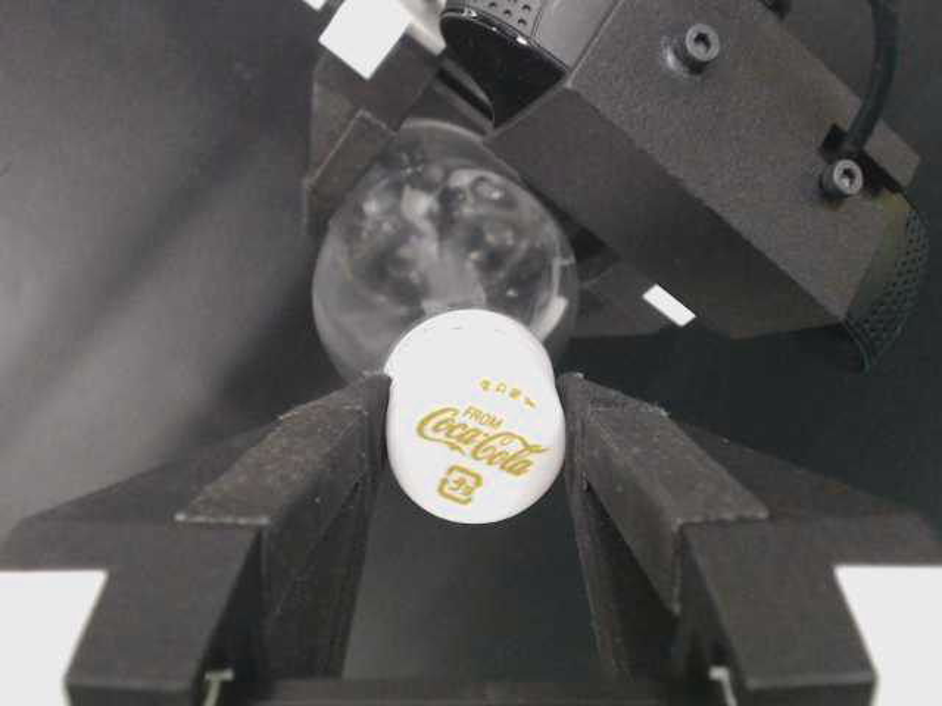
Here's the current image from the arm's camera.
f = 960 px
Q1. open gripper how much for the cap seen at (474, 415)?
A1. 2.8 cm

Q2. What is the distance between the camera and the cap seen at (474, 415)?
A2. 14.9 cm

